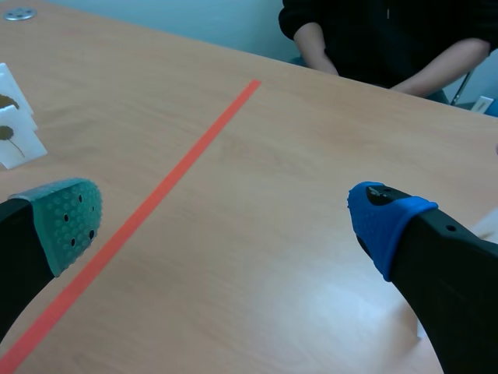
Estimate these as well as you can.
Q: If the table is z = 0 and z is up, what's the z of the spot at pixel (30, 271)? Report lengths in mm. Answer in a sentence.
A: Its height is 250 millimetres.
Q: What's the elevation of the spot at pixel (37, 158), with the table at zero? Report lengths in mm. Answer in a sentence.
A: It's 0 millimetres up.
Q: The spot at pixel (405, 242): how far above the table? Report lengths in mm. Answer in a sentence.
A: Its height is 250 millimetres.
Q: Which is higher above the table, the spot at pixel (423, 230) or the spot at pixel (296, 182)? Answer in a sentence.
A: It's the spot at pixel (423, 230).
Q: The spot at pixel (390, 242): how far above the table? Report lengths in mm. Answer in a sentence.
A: Its height is 245 millimetres.
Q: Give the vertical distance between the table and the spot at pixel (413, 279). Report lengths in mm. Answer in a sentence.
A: Its height is 246 millimetres.
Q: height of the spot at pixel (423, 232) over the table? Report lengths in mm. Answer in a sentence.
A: Its height is 259 millimetres.
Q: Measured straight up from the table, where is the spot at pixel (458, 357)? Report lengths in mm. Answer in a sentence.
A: It's 248 millimetres up.
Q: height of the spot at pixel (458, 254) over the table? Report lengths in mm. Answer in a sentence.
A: Its height is 266 millimetres.
